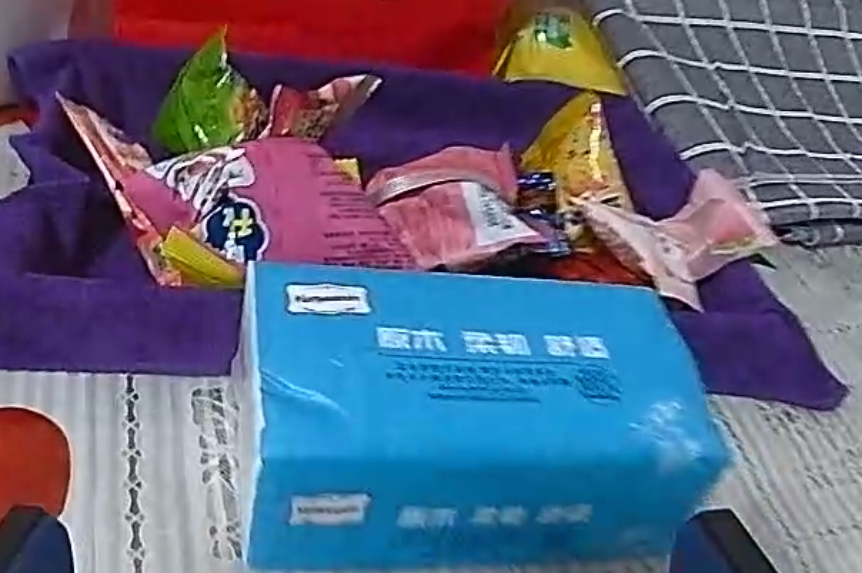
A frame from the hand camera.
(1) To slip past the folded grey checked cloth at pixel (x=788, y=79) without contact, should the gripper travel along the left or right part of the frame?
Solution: left
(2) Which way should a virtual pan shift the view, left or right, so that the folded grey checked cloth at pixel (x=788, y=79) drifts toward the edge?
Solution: left
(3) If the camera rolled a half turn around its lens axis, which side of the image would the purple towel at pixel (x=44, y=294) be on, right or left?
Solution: right
